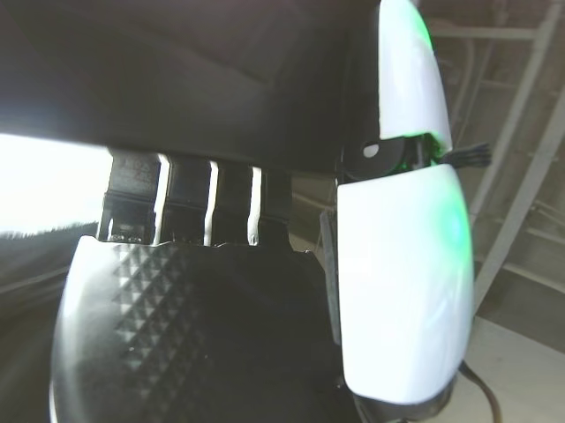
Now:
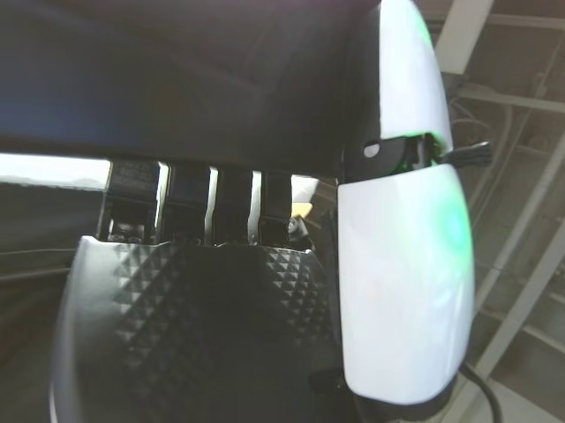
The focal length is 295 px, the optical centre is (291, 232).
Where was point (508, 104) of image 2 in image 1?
[469, 37]
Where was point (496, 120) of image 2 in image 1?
[458, 56]
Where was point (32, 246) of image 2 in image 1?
out of view
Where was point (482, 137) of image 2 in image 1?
[445, 77]
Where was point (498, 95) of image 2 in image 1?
[457, 28]
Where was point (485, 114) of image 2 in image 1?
[446, 51]
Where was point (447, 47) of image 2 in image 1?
out of view
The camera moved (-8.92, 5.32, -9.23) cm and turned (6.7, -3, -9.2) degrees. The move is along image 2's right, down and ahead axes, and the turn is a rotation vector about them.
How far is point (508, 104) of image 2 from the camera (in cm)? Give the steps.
Same point in image 1: (469, 37)
Lens distortion: too large to triangulate
Estimated depth ~ 180.0 cm
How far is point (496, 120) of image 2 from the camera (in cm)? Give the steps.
Same point in image 1: (458, 56)
Lens distortion: too large to triangulate
Estimated depth ~ 189.4 cm
